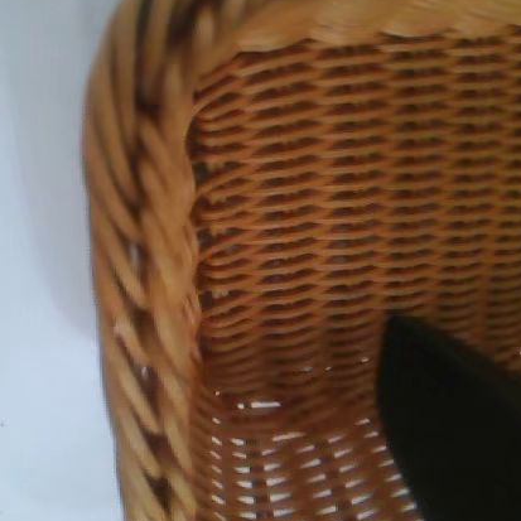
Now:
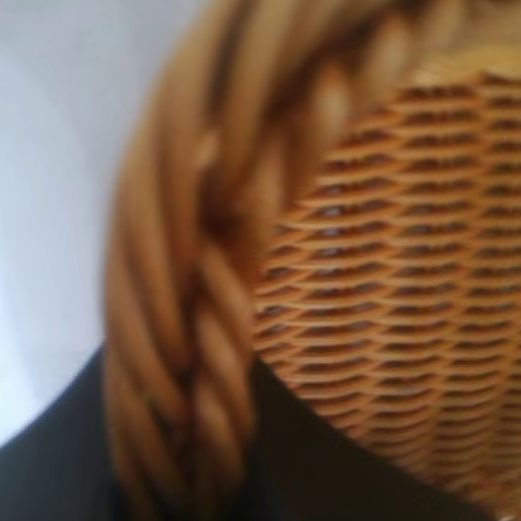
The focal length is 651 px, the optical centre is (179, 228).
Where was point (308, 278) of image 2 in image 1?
[258, 203]
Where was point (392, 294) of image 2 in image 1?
[326, 217]
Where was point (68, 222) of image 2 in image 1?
[65, 163]
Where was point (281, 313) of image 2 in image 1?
[238, 232]
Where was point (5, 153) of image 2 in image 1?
[14, 104]
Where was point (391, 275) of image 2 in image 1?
[324, 201]
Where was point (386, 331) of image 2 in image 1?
[323, 248]
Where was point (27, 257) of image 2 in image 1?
[32, 192]
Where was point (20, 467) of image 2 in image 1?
on the gripper
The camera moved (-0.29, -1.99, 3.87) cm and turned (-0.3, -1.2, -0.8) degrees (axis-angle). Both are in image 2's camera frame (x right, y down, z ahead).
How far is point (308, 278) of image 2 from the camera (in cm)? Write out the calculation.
Match in image 1: (258, 203)
Lens distortion: small
Without the rotation = (258, 203) rotated by (0.3, 1.2, 0.8) degrees = (272, 201)
Parallax in y = 201 - 278 = -77 px
Pixels from centre = 201 - 228 = -27 px
Depth = (focal length * move down - pixels from centre * move ahead) / parallax = (651 * (-1.99) - (-27) * 3.87) / (-77) = (-1295.49 - (-104.49)) / (-77) = -1191 / (-77) = 15.5 cm
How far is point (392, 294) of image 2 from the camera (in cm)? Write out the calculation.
Match in image 1: (326, 217)
Lens distortion: small
Without the rotation = (326, 217) rotated by (0.3, 1.2, 0.8) degrees = (341, 216)
Parallax in y = 216 - 294 = -78 px
Pixels from centre = 216 - 228 = -12 px
Depth = (focal length * move down - pixels from centre * move ahead) / parallax = (651 * (-1.99) - (-12) * 3.87) / (-78) = (-1295.49 - (-46.44)) / (-78) = -1249.05 / (-78) = 16.0 cm
